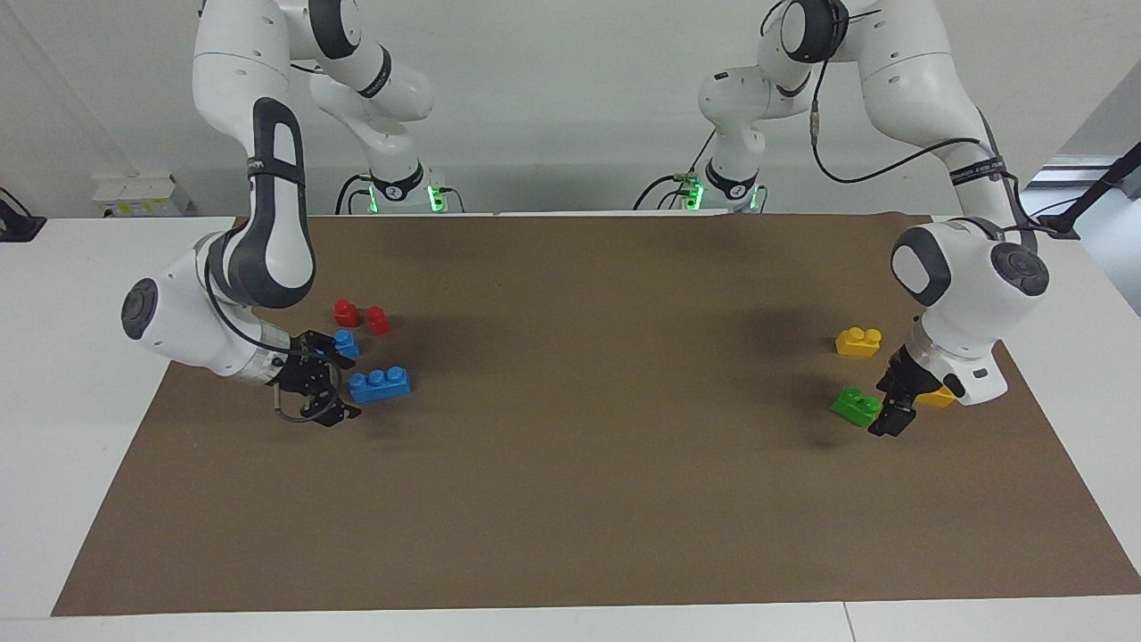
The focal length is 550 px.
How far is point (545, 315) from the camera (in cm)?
107.9
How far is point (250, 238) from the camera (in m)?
0.628
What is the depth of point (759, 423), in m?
0.956
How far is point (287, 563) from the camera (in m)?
0.811
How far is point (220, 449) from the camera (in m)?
0.908
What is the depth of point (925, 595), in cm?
80.2
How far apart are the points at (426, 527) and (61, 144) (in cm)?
188.3
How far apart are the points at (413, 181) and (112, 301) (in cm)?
64.0
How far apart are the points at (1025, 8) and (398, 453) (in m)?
2.007
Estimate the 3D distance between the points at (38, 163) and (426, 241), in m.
1.571
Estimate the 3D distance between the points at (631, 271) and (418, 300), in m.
0.442
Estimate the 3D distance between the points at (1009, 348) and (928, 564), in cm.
50.0
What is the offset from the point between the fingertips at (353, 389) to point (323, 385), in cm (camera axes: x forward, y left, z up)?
-8.3, 1.3, 1.6
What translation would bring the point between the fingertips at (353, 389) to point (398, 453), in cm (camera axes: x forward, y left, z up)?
0.8, -7.3, -10.8
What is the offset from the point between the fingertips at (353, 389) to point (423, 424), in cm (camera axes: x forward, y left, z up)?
3.9, -10.6, -6.6
